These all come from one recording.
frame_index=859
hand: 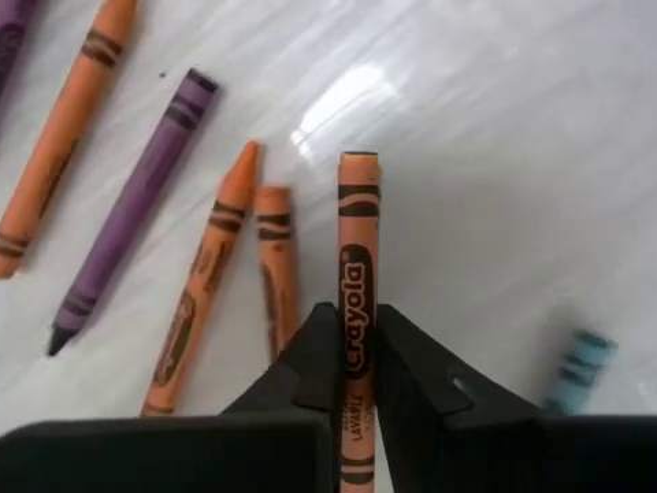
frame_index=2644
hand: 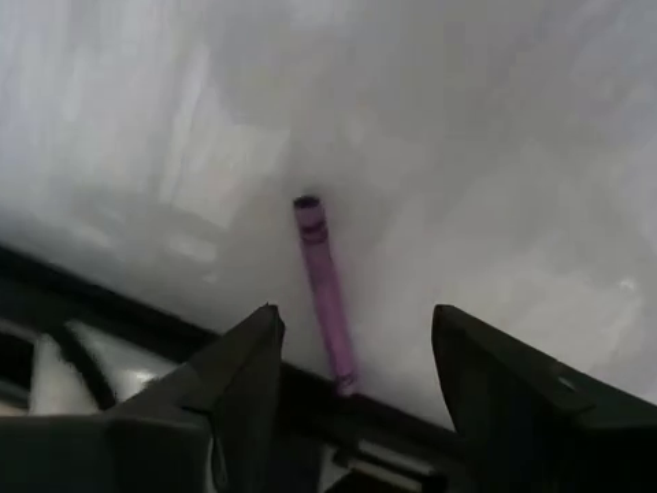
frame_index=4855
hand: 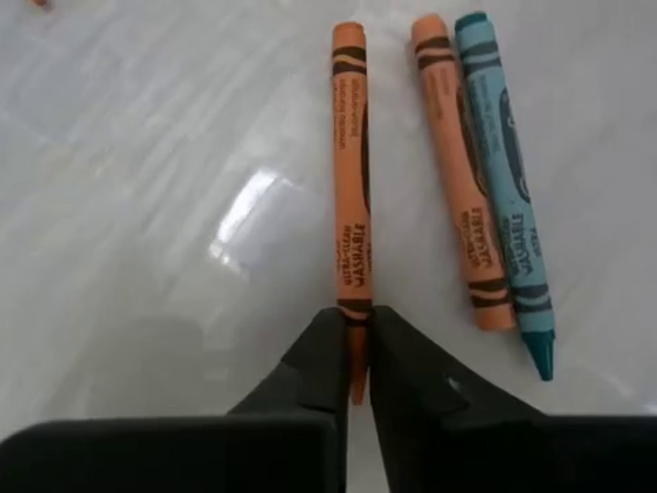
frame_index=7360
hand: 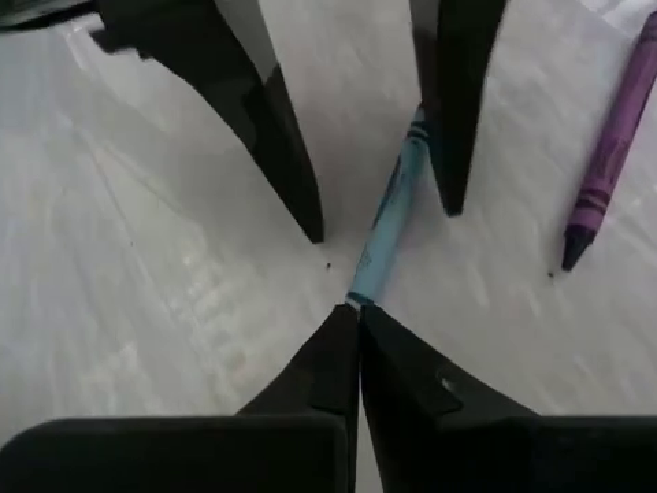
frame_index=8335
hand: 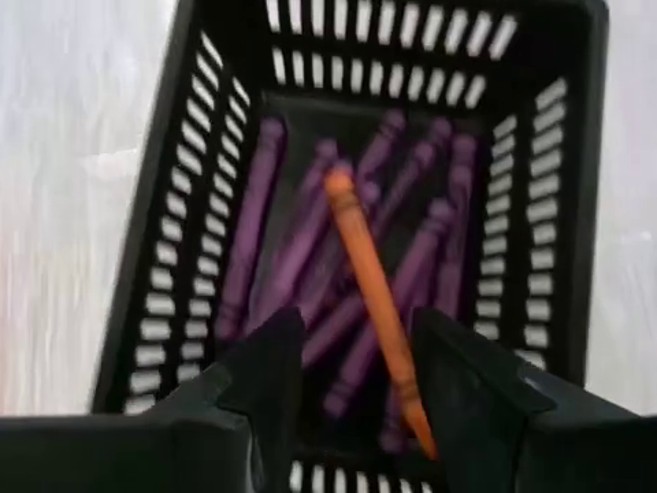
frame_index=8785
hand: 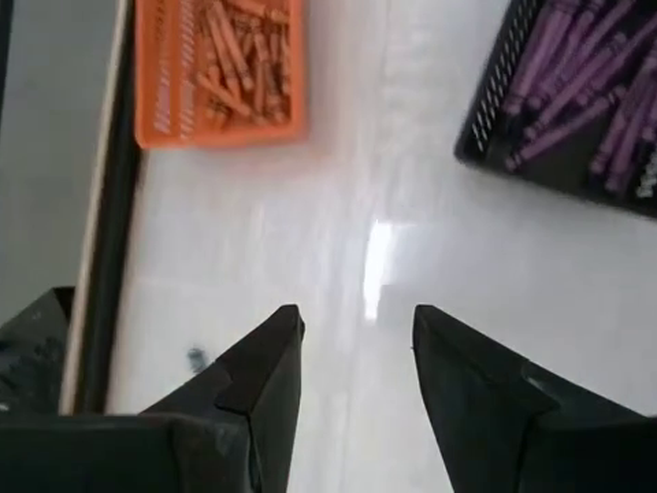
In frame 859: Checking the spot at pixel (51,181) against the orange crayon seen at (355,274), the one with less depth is the orange crayon seen at (355,274).
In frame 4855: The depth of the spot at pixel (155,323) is 0.096 m.
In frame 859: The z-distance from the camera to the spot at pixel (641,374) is 0.114 m.
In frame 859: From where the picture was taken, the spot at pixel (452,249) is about 0.114 m away.
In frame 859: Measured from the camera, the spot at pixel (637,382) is 0.114 m away.
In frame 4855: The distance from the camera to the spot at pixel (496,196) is 0.101 m.
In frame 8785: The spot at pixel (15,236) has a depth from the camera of 1.430 m.
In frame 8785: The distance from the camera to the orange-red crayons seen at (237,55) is 0.322 m.
